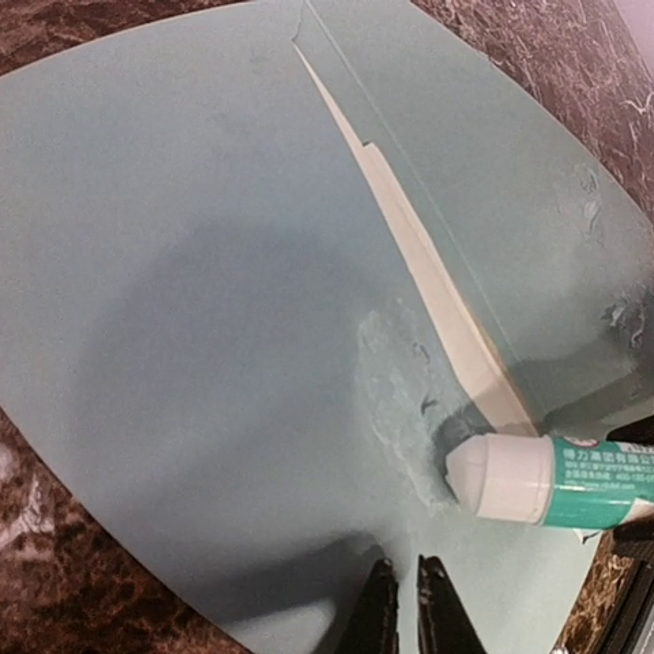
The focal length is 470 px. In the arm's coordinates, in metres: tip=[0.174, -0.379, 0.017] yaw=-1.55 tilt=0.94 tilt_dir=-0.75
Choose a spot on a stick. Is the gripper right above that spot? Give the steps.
Stick: pixel (586, 480)
Where the gripper would land: (390, 571)
Offset right in the image ≈ 0.029 m
Offset up in the image ≈ 0.019 m
Image right, in the arm's axes = (cos(yaw), sin(yaw)) = (cos(-1.55), sin(-1.55)) = (0.021, -1.000)
Image up, in the arm's axes = (-sin(yaw), cos(yaw)) = (1.000, 0.021)
Move = offset right × image right + offset up × image up = 0.029 × (0.021, -1.000) + 0.019 × (1.000, 0.021) = (0.020, -0.029) m
Goal = tip + move = (0.174, -0.379) + (0.020, -0.029) = (0.194, -0.408) m
Length of the move = √(0.020² + (-0.029)²) = 0.035 m
Lined up (within 0.02 m)? 0.035 ≥ 0.02, so no
